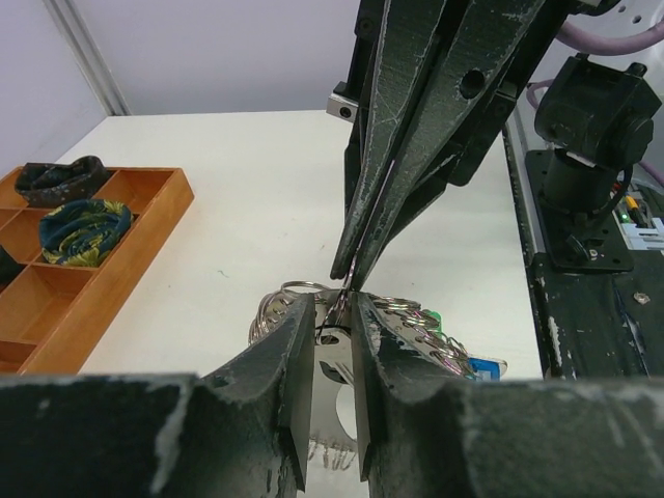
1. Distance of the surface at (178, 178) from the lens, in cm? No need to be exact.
I'd estimate 50 centimeters.
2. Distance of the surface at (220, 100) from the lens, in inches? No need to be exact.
Estimated at 30 inches.
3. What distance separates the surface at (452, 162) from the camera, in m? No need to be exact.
Roughly 0.18 meters.
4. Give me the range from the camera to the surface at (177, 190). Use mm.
503 millimeters or so.
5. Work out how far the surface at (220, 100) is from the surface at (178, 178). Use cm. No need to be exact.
About 32 centimeters apart.
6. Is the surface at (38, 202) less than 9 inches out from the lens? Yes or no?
No
